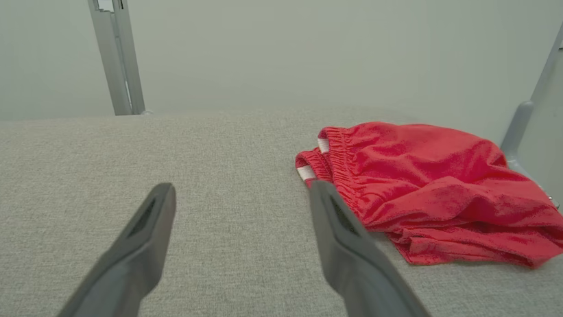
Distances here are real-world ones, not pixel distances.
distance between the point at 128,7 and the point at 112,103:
204 millimeters.
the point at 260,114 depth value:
457 millimeters.
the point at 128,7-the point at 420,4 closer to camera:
The point at 128,7.
